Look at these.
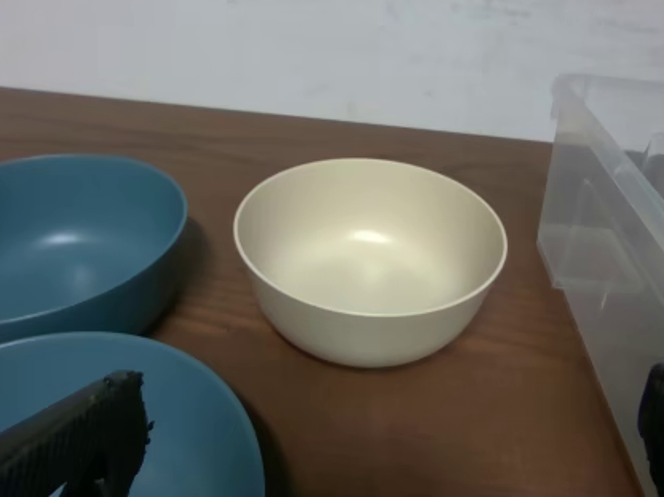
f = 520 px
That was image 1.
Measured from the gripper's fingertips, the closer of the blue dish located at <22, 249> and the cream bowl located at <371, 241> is the cream bowl.
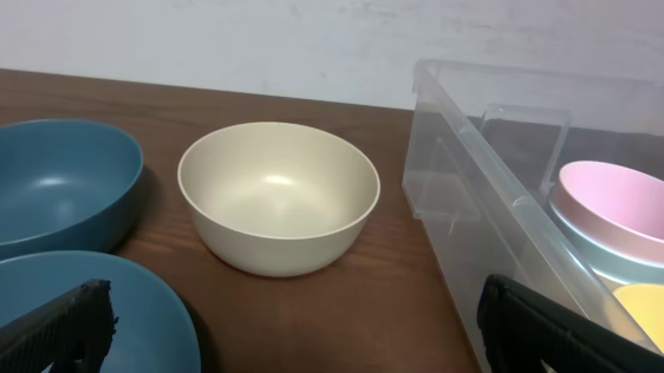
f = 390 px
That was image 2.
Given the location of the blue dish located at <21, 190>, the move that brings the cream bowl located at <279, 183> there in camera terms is 9 inches left, 0 inches down and 2 inches back.
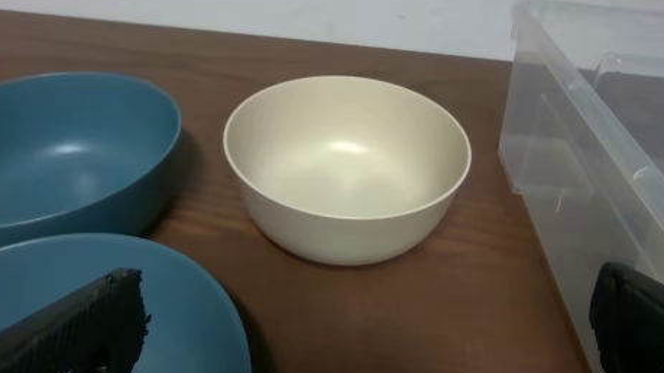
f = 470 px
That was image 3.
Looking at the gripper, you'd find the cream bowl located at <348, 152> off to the left in this shot.
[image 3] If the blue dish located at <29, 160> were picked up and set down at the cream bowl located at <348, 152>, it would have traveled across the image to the right.
